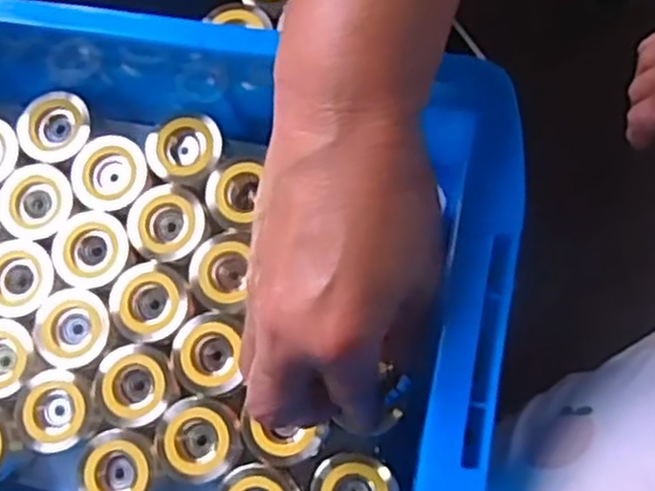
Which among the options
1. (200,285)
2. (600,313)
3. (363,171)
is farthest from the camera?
(600,313)

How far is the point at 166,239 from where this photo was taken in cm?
39.0

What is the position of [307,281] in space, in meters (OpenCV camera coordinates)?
(-0.007, 0.013, 0.266)

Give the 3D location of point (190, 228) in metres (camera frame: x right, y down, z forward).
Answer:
(-0.070, -0.008, 0.382)

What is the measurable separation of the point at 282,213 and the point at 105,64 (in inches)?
7.05

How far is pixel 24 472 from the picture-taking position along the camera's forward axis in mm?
389

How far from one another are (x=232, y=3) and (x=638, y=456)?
0.286 meters

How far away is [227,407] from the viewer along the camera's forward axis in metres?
0.370

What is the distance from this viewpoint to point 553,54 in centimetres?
84.8

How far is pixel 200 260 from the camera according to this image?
379mm

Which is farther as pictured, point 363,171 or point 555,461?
point 555,461

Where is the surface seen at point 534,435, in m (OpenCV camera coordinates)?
(0.096, 0.089, 0.351)

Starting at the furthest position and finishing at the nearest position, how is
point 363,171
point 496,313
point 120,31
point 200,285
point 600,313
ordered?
1. point 600,313
2. point 200,285
3. point 120,31
4. point 496,313
5. point 363,171

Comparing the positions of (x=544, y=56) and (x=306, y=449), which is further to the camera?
(x=544, y=56)

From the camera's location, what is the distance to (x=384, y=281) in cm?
26.6

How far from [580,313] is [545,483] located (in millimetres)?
528

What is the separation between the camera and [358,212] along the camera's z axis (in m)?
0.259

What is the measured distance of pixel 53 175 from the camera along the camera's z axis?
1.296 ft

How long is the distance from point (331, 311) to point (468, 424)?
7.4cm

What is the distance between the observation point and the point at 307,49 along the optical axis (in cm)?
25.9

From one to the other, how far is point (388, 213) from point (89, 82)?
0.220m

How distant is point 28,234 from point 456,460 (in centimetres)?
24.7

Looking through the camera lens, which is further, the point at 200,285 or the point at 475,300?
the point at 200,285
